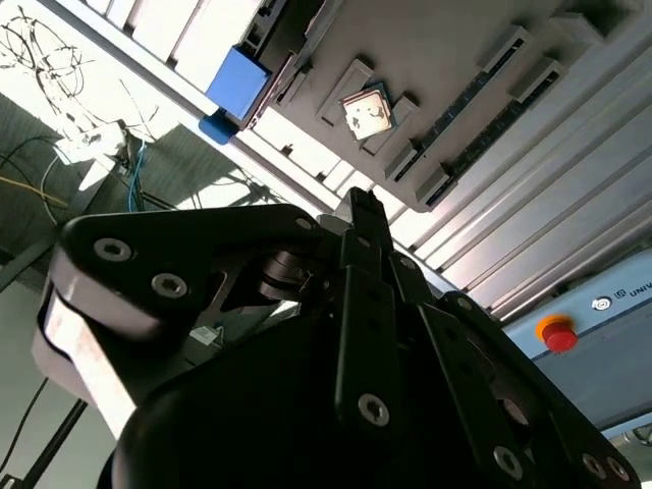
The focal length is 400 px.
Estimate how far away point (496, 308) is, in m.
0.45
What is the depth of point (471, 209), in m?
0.39
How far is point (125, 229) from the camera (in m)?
0.08
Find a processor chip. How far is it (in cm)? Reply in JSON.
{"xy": [368, 112], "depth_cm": 32.5}
